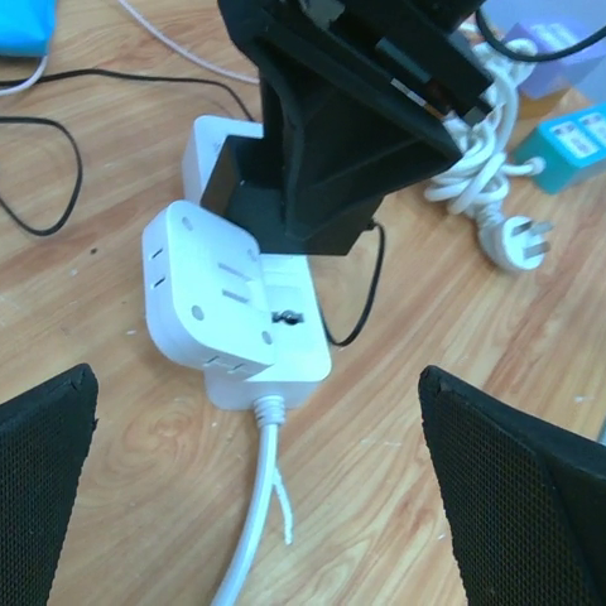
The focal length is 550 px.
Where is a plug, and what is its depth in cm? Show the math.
Pixel: (514, 243)
Edges: (481, 244), (549, 244)
Size in the image = 549 - 481 = 68 px
Real size ≈ 4.1 cm
Depth = focal length × real size / size in the image = 550 × 4.1 / 68 = 33.2 cm
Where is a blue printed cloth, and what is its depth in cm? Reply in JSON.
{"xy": [1, 28], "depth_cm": 29.0}
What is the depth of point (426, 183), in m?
0.383
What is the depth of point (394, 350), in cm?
29.4
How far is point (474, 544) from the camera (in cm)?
11.3
